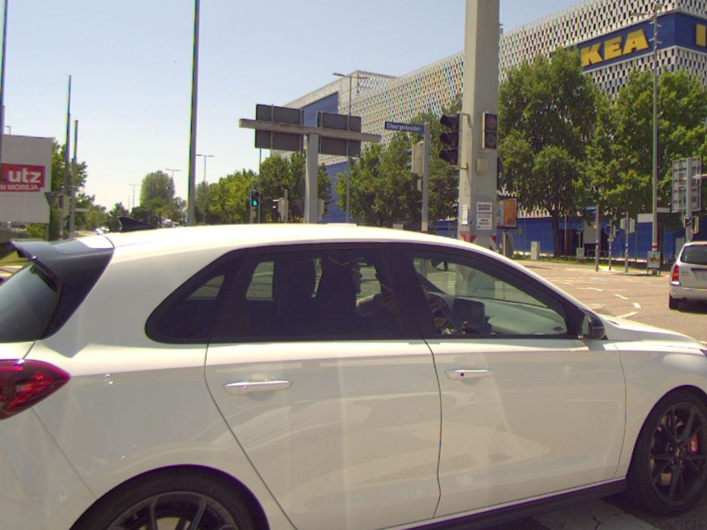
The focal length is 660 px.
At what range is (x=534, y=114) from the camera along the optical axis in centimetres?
5942

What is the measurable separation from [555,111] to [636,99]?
31.8 ft

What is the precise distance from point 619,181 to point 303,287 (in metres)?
50.0

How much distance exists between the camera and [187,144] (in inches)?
884

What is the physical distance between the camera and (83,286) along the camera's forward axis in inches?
91.7

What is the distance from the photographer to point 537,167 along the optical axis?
56.6 metres

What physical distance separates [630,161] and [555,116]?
10.2 meters

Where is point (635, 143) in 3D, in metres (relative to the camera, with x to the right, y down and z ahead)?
(22.08, -9.07, 49.91)

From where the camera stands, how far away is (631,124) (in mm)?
50911

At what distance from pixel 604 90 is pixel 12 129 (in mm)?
51011

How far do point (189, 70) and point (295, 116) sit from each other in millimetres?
6008

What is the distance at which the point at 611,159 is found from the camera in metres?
49.9

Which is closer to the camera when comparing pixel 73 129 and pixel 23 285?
pixel 23 285

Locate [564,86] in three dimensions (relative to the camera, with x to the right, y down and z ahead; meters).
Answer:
(19.62, -15.90, 59.24)

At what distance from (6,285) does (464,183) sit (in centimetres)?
879

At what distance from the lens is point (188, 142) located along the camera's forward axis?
22.5m

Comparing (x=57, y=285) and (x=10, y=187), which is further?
(x=10, y=187)

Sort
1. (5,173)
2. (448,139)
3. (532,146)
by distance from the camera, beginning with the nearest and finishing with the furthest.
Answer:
1. (448,139)
2. (5,173)
3. (532,146)

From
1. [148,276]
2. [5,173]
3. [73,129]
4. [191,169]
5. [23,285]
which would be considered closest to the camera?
[23,285]

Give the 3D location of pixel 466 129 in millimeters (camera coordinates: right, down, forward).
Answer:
(1812, -2090, 10317)

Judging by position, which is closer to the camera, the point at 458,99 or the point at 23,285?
the point at 23,285

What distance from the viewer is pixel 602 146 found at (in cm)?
5211

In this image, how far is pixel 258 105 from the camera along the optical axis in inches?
1058
